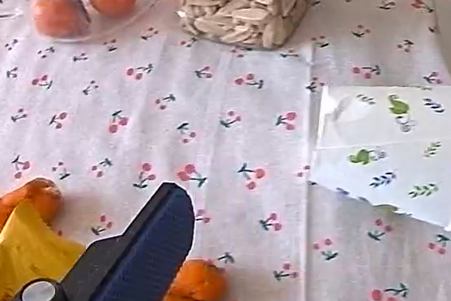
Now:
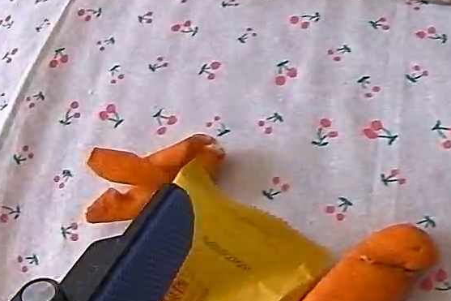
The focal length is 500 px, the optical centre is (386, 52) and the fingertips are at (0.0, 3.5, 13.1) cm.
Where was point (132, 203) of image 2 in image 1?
out of view
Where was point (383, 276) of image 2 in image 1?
out of view
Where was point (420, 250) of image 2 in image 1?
[205, 283]
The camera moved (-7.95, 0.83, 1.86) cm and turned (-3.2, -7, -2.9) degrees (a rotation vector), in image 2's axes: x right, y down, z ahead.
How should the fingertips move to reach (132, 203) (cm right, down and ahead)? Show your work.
In image 1: out of view, so can't triangulate
Depth by eye ~ 21.3 cm
Right of the camera ~ -12.4 cm
Down from the camera ~ 7.4 cm
Offset = (right, down, depth) - fingertips = (-12.4, 7.4, 21.3) - (0.0, 3.5, 13.1) = (-12.4, 3.9, 8.2) cm
Is that point where the fingertips would close? no
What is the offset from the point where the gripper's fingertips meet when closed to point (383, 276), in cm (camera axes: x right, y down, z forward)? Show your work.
In image 1: out of view, so can't triangulate
Depth by eye ~ 19.6 cm
Right of the camera ~ -0.1 cm
Down from the camera ~ 9.4 cm
Offset = (right, down, depth) - fingertips = (-0.1, 9.4, 19.6) - (0.0, 3.5, 13.1) = (-0.1, 5.9, 6.5) cm
Is that point where the fingertips would close? no
